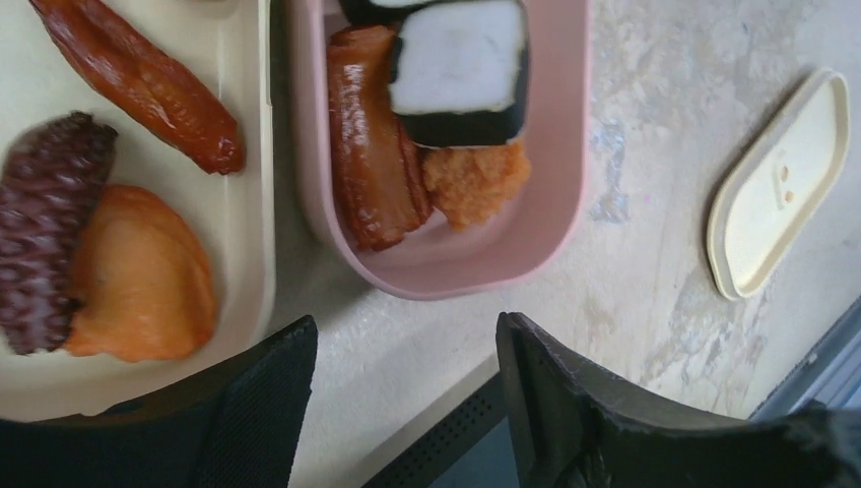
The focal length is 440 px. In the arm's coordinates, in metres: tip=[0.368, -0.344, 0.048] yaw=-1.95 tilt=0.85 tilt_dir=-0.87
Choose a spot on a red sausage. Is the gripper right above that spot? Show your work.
Red sausage: at (142, 86)
Spot straight below the gripper: (376, 298)
Error right in the picture ≈ -0.074 m
Error up in the picture ≈ 0.069 m
Picture right, in the arm's axes = (cos(yaw), sin(yaw)) = (cos(-1.95), sin(-1.95)) = (-0.370, -0.929)
Picture up, in the arm's axes = (-sin(yaw), cos(yaw)) = (0.929, -0.370)
Move = error right × picture right + error up × picture up = -0.074 × (-0.370, -0.929) + 0.069 × (0.929, -0.370) = (0.091, 0.043) m
New position = tip + move = (0.368, -0.344) + (0.091, 0.043) = (0.459, -0.301) m
Length of the move = √(0.091² + 0.043²) = 0.101 m
Lined up (within 0.02 m)? 0.101 ≥ 0.02, so no
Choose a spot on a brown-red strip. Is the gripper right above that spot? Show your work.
Brown-red strip: at (371, 142)
Spot straight below the gripper: (376, 298)
Error right in the picture ≈ -0.011 m
Error up in the picture ≈ 0.058 m
Picture right, in the arm's axes = (cos(yaw), sin(yaw)) = (cos(-1.95), sin(-1.95)) = (-0.370, -0.929)
Picture up, in the arm's axes = (-sin(yaw), cos(yaw)) = (0.929, -0.370)
Move = error right × picture right + error up × picture up = -0.011 × (-0.370, -0.929) + 0.058 × (0.929, -0.370) = (0.058, -0.011) m
New position = tip + move = (0.368, -0.344) + (0.058, -0.011) = (0.426, -0.355) m
Length of the move = √(0.058² + (-0.011)²) = 0.059 m
Lined up (within 0.02 m)? 0.059 ≥ 0.02, so no
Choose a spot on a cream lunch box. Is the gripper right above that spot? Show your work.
Cream lunch box: at (248, 204)
Spot straight below the gripper: (376, 298)
Error right in the picture ≈ -0.048 m
Error up in the picture ≈ 0.038 m
Picture right, in the arm's axes = (cos(yaw), sin(yaw)) = (cos(-1.95), sin(-1.95)) = (-0.370, -0.929)
Picture up, in the arm's axes = (-sin(yaw), cos(yaw)) = (0.929, -0.370)
Move = error right × picture right + error up × picture up = -0.048 × (-0.370, -0.929) + 0.038 × (0.929, -0.370) = (0.053, 0.031) m
New position = tip + move = (0.368, -0.344) + (0.053, 0.031) = (0.421, -0.313) m
Length of the move = √(0.053² + 0.031²) = 0.061 m
Lined up (within 0.02 m)? 0.061 ≥ 0.02, so no
